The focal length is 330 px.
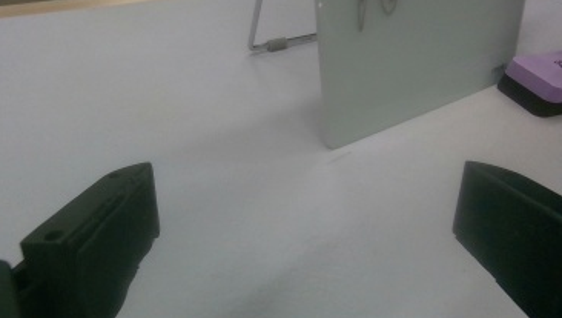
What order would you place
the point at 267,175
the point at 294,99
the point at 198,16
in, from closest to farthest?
1. the point at 267,175
2. the point at 294,99
3. the point at 198,16

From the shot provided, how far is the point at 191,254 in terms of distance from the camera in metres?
0.163

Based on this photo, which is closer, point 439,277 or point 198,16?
point 439,277

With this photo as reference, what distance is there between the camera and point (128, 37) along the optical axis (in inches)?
12.23

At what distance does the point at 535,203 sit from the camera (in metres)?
0.069

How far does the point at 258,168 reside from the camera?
207 mm

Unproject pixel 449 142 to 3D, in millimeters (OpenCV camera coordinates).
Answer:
(119, -12, 239)

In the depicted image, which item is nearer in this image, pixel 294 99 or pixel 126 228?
pixel 126 228

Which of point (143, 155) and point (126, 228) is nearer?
point (126, 228)

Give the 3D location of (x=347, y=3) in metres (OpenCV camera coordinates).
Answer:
(0.038, -0.089, 0.191)

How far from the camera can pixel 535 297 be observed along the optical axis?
0.069 m

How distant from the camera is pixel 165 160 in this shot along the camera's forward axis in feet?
0.670

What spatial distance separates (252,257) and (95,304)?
0.340 feet

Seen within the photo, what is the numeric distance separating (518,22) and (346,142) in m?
0.202

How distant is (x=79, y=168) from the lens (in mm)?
194

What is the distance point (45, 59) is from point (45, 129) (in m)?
0.098

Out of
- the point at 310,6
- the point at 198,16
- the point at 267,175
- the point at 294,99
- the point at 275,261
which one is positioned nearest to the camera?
the point at 275,261

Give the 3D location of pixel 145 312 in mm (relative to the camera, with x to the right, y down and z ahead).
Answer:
(-58, 66, 142)

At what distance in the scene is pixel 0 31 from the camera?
301 mm

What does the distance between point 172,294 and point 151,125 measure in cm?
12.1

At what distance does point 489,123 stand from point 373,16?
0.132 metres

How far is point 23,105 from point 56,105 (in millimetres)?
21

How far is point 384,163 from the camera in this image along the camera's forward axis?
0.718 feet
